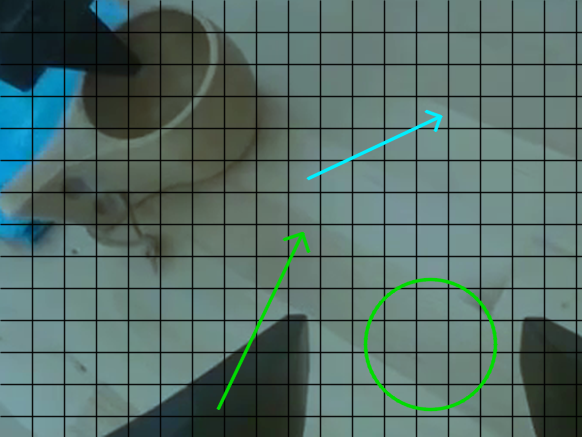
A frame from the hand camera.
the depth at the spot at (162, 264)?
35 cm

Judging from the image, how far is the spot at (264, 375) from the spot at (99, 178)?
28 cm

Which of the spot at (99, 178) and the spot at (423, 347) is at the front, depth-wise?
the spot at (423, 347)

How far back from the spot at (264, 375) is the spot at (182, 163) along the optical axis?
26 cm

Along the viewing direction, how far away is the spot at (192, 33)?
34 cm

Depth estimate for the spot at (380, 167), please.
32 cm

